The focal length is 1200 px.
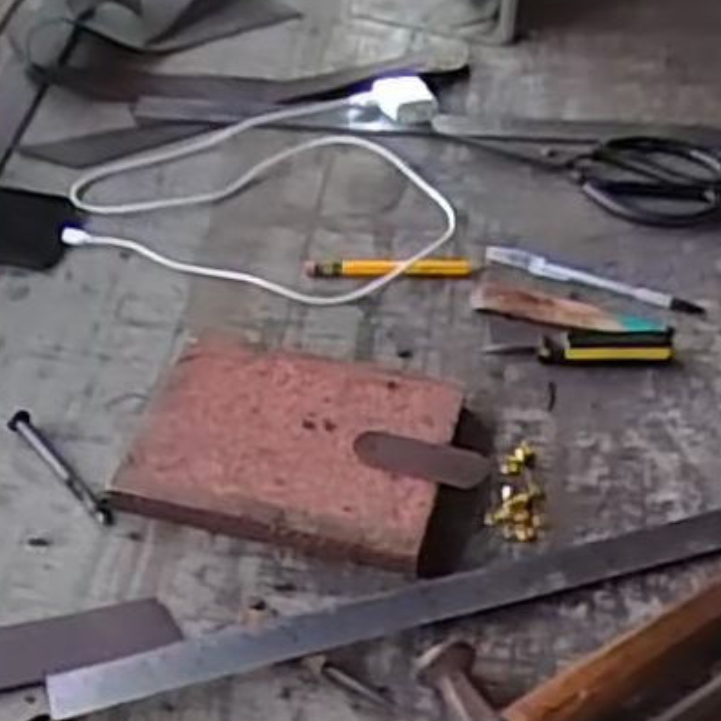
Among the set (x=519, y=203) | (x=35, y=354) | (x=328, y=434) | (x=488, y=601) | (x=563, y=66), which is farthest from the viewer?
(x=563, y=66)

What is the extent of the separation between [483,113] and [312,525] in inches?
18.80

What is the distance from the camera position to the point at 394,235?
35.45 inches

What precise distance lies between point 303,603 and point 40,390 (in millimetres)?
250

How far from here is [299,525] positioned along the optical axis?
26.36 inches

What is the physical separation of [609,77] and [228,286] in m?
0.429

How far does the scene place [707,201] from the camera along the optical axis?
3.038 ft

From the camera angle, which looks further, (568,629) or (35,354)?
(35,354)

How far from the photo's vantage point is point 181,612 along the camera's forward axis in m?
0.646

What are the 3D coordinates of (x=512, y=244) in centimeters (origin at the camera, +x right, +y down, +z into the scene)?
(11.0, -8.4, 88.4)

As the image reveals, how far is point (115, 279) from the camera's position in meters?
0.865

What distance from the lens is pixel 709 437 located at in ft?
2.456

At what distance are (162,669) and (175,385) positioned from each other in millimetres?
201

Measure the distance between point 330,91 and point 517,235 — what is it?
25.1cm

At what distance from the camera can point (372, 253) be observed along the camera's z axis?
883 mm

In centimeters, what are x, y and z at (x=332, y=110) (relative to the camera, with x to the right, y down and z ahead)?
(-2.4, -20.7, 101.0)

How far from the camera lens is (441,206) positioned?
0.928 m

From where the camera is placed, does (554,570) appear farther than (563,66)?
No

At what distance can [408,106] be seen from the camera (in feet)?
3.273

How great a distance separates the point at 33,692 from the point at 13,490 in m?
0.148

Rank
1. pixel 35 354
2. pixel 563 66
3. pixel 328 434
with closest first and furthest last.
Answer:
1. pixel 328 434
2. pixel 35 354
3. pixel 563 66

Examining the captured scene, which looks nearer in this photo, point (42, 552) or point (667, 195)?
point (42, 552)

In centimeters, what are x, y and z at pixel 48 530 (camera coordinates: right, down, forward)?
(-18.2, 9.9, 69.3)
